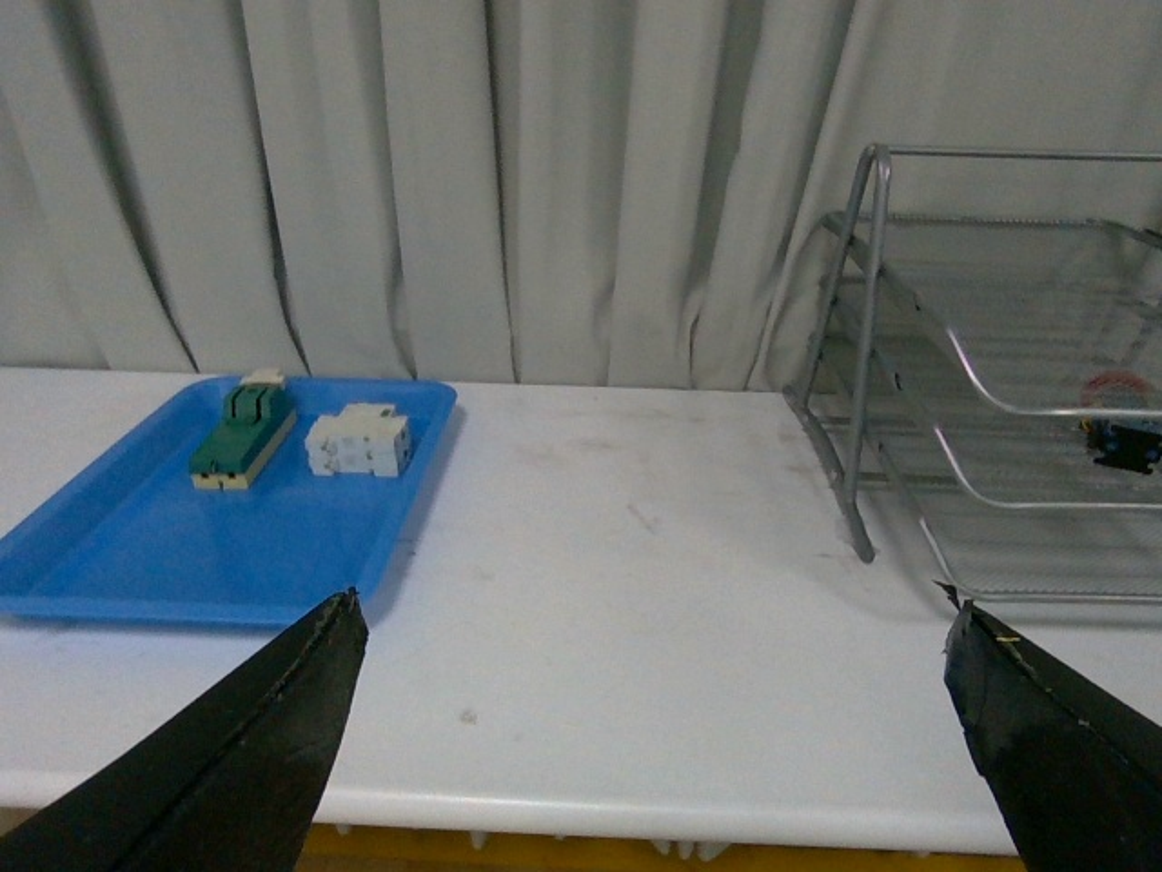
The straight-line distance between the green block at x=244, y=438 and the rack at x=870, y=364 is 50.7 cm.
